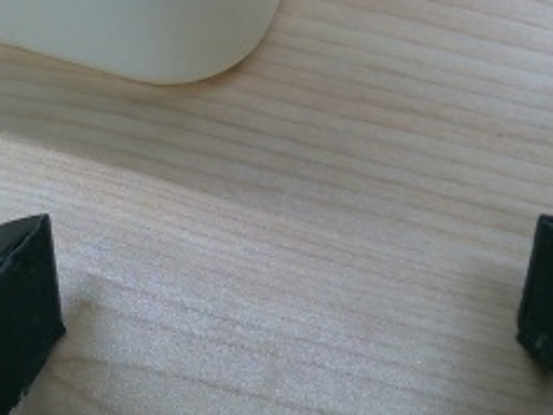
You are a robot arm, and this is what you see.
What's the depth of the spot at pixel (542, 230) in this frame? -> 81 mm.
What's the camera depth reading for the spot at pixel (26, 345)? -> 73 mm.
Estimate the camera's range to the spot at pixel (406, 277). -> 103 mm.
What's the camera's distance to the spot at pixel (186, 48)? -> 107 mm.
